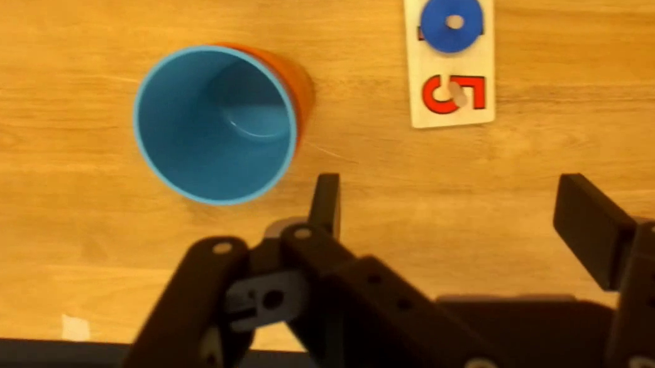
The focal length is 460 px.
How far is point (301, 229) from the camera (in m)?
0.12
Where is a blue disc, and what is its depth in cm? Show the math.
Location: (451, 2)
Opposite edges: (428, 0), (474, 40)
Size in the image = sqrt((474 - 428)**2 + (40 - 0)**2) = 61 px
Real size ~ 3.6 cm
Depth = focal length * real size / size in the image = 460 * 3.6 / 61 = 27.1 cm
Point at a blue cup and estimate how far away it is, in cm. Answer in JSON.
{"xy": [214, 103], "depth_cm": 31.0}
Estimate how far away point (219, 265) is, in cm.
10.2
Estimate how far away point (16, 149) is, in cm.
34.6
